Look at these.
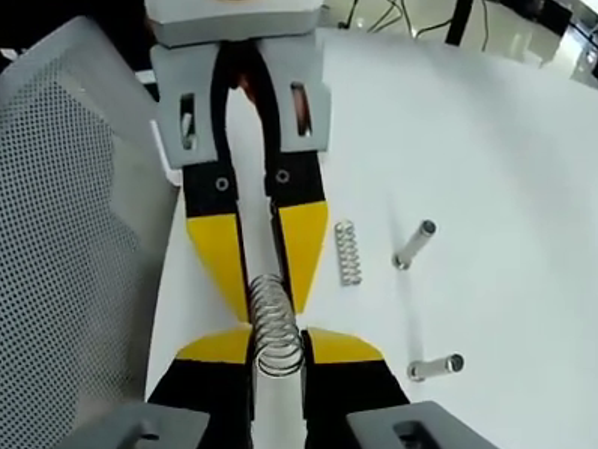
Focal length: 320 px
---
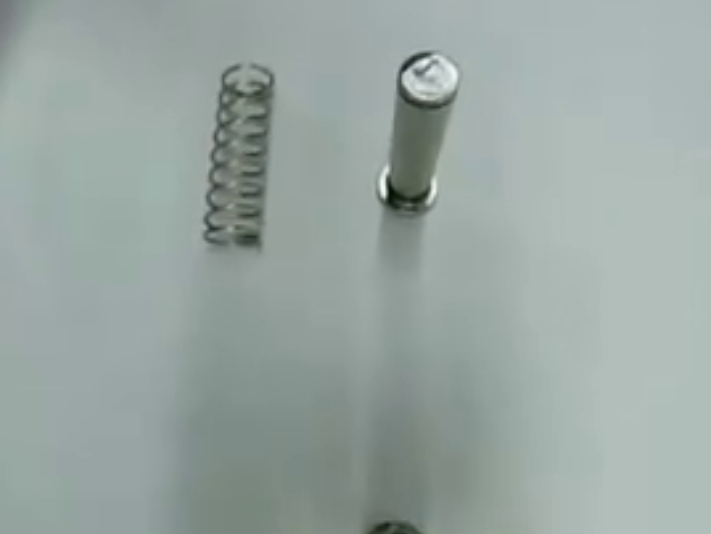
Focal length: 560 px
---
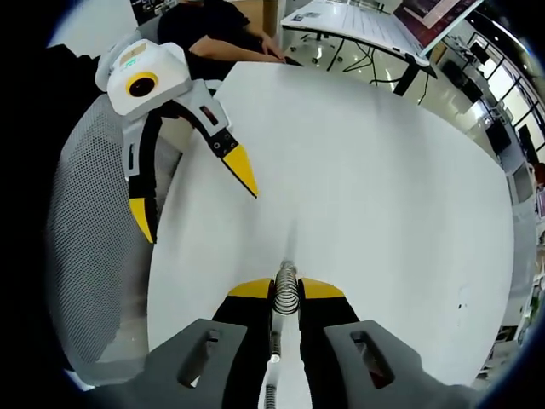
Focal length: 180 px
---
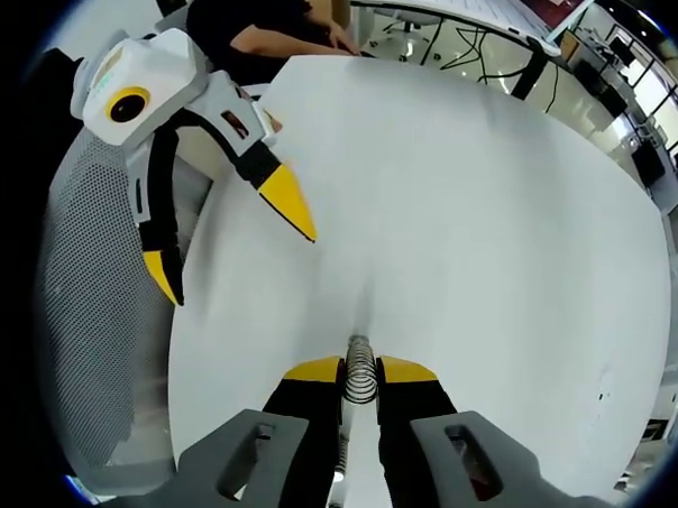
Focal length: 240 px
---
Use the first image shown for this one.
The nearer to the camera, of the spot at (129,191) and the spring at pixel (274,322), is the spring at pixel (274,322).
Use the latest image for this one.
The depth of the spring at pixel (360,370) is 10.3 cm.
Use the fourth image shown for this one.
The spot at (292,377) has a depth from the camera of 8.4 cm.
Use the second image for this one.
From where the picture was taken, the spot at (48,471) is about 13.6 cm away.
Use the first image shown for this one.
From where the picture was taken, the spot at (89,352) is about 18.3 cm away.
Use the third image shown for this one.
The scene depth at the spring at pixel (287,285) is 11.2 cm.
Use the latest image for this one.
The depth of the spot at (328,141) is 24.6 cm.
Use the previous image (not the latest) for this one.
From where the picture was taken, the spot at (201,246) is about 21.7 cm away.
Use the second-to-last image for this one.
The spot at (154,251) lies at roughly 21.1 cm from the camera.
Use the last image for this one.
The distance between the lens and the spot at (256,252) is 21.6 cm.
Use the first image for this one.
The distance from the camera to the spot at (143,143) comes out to 27.1 cm.
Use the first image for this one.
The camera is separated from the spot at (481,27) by 240.8 cm.
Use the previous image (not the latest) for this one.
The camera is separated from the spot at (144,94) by 8.9 cm.
